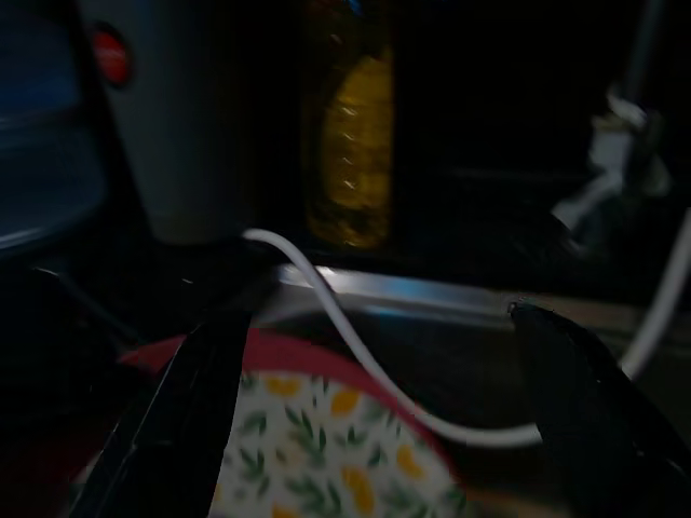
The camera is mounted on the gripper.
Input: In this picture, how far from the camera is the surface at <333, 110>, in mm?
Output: 383
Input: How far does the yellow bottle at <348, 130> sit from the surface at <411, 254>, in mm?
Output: 122
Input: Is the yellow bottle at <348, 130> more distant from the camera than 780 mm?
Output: no
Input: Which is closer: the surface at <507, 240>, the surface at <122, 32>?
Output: surface at <122, 32>
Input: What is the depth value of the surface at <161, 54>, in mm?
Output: 333
